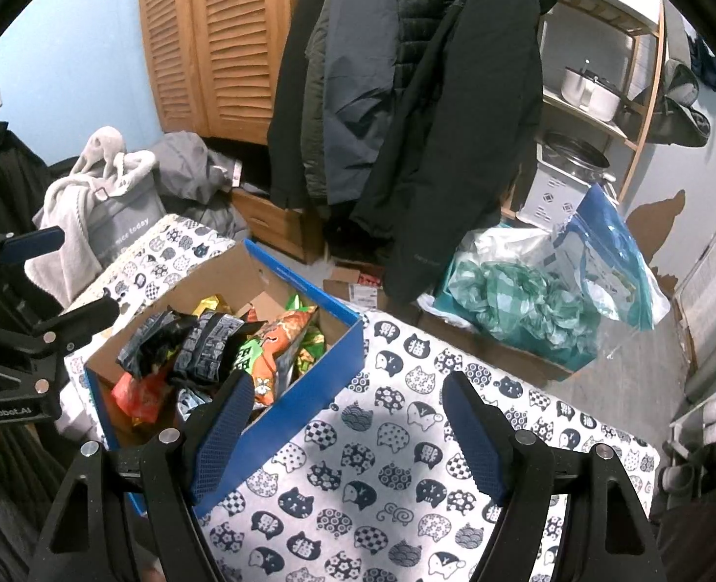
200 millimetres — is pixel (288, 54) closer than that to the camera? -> nope
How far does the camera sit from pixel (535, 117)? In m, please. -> approx. 0.436 metres
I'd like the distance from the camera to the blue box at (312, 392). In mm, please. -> approx. 297 millimetres
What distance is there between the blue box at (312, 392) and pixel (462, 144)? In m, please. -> approx. 0.382 metres
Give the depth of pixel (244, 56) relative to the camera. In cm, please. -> approx. 55.1 centimetres
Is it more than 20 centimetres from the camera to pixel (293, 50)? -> yep
